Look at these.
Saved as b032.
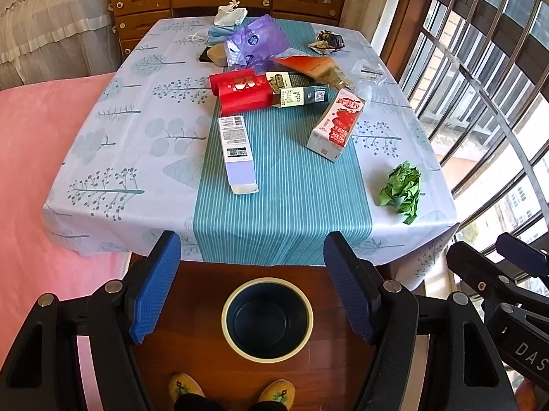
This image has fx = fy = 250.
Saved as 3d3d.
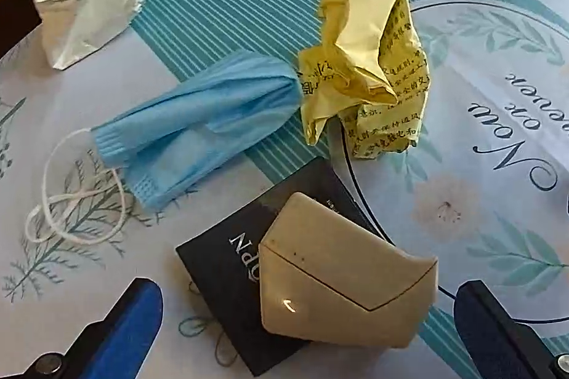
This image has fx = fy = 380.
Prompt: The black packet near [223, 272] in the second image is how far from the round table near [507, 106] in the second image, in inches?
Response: 6.3 inches.

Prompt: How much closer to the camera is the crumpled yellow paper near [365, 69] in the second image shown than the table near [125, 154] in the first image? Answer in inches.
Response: 8.5 inches.

